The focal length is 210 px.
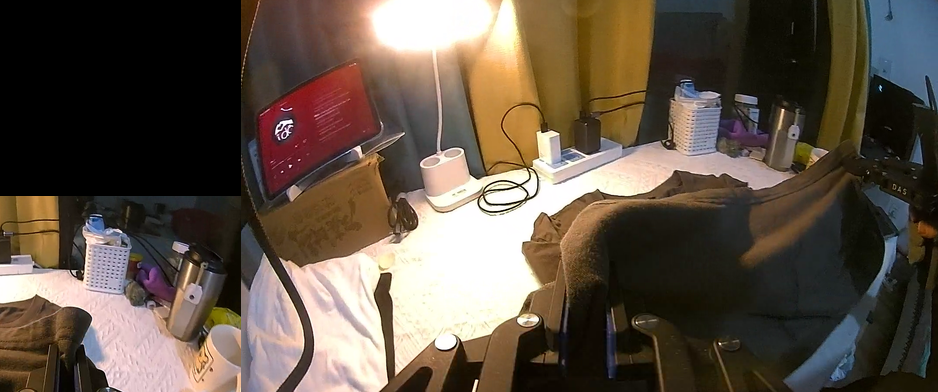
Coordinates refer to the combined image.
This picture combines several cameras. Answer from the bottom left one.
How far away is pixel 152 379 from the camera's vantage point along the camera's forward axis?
31.0 centimetres

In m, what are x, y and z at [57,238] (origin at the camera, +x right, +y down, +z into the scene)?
(-0.154, -0.140, 0.512)

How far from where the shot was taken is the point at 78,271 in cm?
54.2

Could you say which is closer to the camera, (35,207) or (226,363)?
(226,363)

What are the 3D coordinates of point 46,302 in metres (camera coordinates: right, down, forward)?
(-0.142, 0.016, 0.399)

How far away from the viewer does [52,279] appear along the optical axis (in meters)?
0.515

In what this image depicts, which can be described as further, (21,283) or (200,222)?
(200,222)

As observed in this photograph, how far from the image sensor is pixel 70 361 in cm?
10.8

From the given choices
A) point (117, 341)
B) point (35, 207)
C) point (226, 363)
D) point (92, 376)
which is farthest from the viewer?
point (35, 207)

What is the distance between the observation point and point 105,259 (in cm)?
46.4

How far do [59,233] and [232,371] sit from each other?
468mm

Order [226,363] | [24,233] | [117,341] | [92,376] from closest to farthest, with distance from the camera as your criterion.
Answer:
1. [92,376]
2. [226,363]
3. [117,341]
4. [24,233]

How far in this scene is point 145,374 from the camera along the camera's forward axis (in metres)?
0.317

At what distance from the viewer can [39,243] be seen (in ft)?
1.708

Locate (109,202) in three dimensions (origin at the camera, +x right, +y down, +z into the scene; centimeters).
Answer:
(-2.1, -26.1, 57.9)

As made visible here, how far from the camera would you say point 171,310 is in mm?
404

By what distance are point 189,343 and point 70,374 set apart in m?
0.341

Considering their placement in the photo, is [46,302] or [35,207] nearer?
[46,302]

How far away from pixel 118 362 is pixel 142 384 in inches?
2.12

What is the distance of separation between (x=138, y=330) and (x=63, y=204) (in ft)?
1.063

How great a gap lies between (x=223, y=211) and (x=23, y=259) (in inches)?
29.28

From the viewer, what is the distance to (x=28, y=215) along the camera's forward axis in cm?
47.5

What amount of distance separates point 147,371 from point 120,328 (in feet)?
0.357
